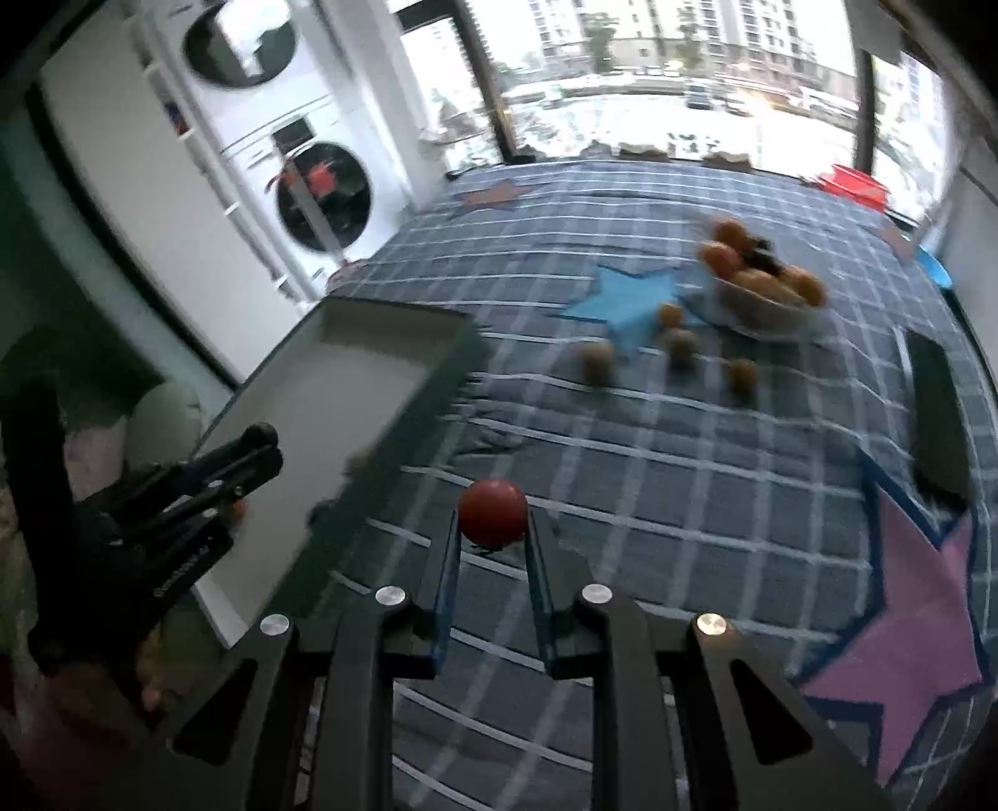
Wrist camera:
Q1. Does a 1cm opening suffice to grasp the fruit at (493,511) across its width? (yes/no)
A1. No.

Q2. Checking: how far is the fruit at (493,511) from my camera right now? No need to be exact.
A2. 12cm.

